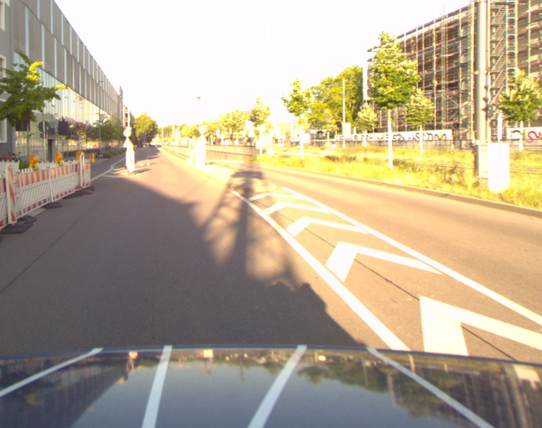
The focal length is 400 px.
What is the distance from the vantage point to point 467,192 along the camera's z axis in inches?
463

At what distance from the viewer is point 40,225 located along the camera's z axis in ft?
25.4

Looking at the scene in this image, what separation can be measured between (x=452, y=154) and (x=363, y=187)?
2491 cm

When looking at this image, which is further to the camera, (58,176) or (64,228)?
(58,176)

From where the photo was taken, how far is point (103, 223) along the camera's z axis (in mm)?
8099

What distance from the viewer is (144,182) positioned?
16401 millimetres

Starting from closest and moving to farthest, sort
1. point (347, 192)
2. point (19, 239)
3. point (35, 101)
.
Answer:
point (19, 239), point (347, 192), point (35, 101)

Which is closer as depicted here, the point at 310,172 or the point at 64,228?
the point at 64,228

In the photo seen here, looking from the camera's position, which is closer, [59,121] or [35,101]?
[35,101]

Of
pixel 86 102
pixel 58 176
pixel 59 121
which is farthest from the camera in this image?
pixel 86 102

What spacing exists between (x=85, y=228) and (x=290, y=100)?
2186 centimetres

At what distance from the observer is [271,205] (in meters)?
10.7

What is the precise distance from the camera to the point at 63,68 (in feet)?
131

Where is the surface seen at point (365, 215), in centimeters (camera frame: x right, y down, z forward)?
(187, -4, 955)

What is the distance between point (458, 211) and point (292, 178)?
894 centimetres

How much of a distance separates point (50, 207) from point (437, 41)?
242 feet

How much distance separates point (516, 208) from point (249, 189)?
6.52 m

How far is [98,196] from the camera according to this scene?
481 inches

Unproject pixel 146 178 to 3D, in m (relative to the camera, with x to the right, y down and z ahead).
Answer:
(-6.07, -1.58, 18.30)

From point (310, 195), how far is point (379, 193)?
200 cm

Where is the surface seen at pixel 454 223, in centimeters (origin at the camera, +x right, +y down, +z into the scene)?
(323, 10, 872)

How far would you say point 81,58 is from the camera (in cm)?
5033

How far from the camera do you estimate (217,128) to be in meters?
67.5
